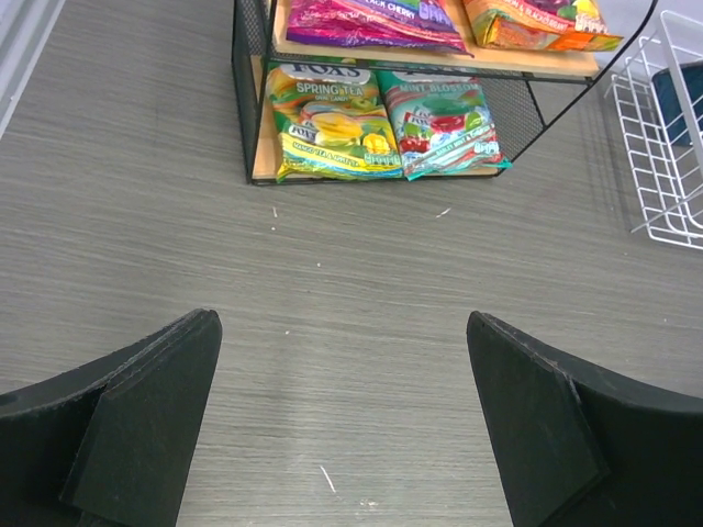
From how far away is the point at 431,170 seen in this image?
1.447 feet

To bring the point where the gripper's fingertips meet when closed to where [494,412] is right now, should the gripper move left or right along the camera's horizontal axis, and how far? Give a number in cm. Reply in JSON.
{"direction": "right", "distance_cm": 4.4}

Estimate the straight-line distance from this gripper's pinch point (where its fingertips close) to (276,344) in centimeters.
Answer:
24.0

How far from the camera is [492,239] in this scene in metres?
0.484

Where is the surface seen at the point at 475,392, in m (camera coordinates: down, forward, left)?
(0.122, 0.414, -0.118)

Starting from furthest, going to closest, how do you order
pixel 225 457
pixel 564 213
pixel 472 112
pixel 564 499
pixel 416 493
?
pixel 564 213
pixel 472 112
pixel 416 493
pixel 225 457
pixel 564 499

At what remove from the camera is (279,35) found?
0.277 metres

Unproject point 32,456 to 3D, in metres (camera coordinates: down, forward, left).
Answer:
(0.027, 0.061, 0.045)

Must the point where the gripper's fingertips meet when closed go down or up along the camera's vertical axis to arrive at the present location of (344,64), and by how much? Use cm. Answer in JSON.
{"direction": "up", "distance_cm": 15.9}

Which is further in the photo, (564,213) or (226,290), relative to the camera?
(564,213)

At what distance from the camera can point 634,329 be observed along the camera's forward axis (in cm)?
49.9

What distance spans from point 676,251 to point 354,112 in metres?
0.468

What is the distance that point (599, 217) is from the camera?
54.6 centimetres

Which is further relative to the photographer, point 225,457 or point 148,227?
point 148,227

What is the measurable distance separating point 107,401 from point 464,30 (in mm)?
354

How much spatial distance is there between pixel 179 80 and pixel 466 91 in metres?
0.307

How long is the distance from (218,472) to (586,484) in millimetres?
315

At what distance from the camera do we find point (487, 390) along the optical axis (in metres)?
0.128

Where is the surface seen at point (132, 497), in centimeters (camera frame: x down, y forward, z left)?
(4.8, 8.8, 4.6)

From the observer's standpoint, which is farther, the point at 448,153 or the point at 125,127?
the point at 448,153

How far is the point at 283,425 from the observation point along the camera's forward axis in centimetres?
35.4

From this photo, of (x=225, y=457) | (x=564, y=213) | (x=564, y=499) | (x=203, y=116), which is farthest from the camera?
(x=564, y=213)

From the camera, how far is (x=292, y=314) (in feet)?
1.274

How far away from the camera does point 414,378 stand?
15.78 inches

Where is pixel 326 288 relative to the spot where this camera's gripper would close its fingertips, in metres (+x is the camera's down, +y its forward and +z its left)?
(0.003, 0.257, 0.021)

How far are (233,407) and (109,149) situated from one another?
10.18 inches

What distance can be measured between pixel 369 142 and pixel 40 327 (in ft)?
1.064
